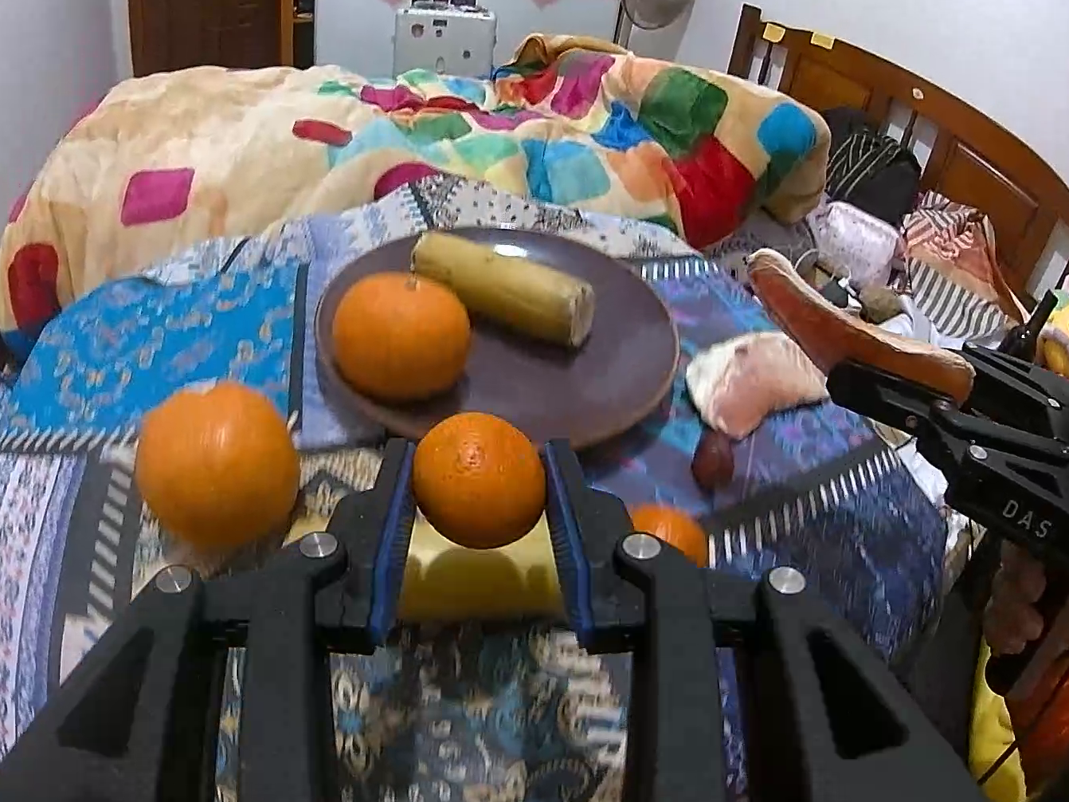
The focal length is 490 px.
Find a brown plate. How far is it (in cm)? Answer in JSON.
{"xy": [584, 395], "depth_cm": 23.4}
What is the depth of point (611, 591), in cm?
6.9
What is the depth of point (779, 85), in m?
1.25
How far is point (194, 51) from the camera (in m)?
1.91
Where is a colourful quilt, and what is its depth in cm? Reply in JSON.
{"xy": [182, 159], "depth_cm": 49.3}
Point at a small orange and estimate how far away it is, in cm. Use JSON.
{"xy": [478, 471], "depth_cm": 10.1}
